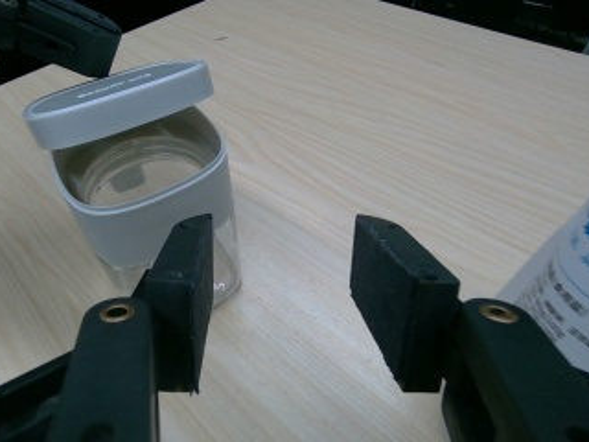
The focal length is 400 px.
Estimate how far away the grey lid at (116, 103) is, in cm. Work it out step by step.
Real size: about 6.6 cm
Endpoints: (29, 130), (209, 75)
Apparent size = sqrt((209 - 29)^2 + (130 - 75)^2) = 188 px
Depth = focal length * real size / apparent size = 400 * 6.6 / 188 = 14.0 cm
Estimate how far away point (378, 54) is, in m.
0.436
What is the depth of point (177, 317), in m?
0.073
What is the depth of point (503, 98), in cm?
37.1
